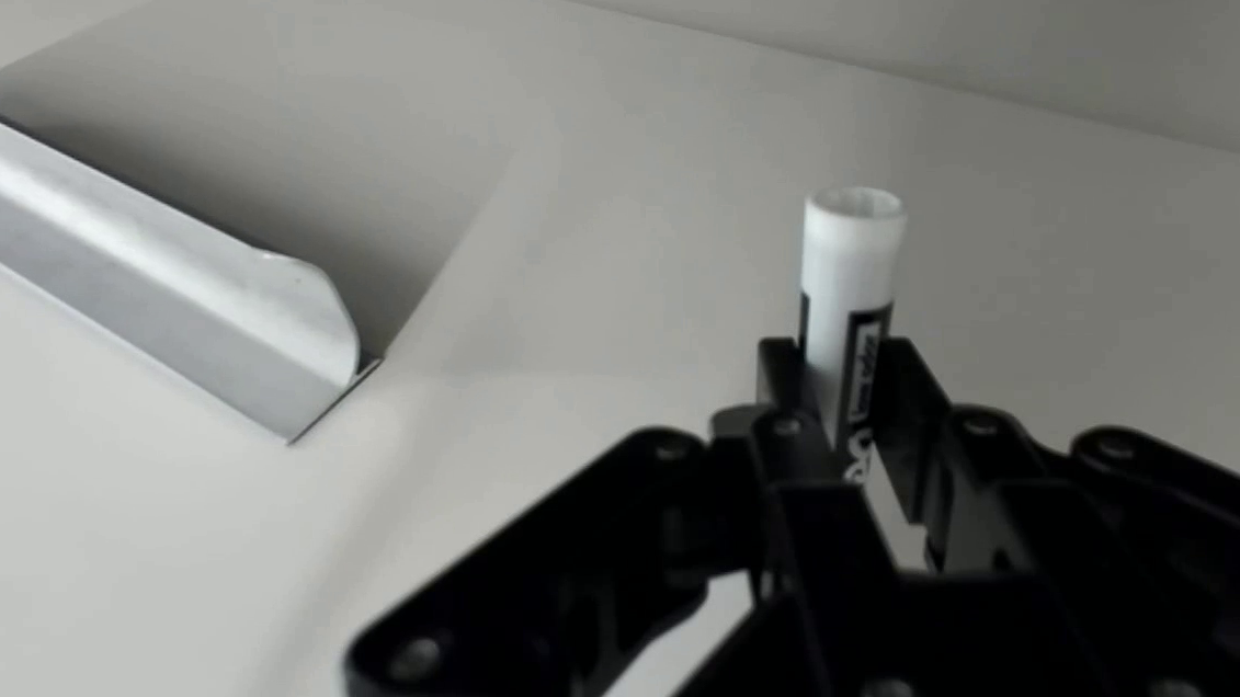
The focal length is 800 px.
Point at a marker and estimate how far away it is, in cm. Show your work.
Position in the image: (853, 216)
Edges: (800, 325), (883, 338)
Apparent size = √((883 - 800)² + (338 - 325)²) = 84 px
True size ≈ 1.6 cm
Depth = focal length × true size / apparent size = 800 × 1.6 / 84 = 15.2 cm
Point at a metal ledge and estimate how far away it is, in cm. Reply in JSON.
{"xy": [220, 306], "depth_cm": 28.7}
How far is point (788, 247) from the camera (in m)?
0.310
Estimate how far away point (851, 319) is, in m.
0.149
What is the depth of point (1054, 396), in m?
0.258
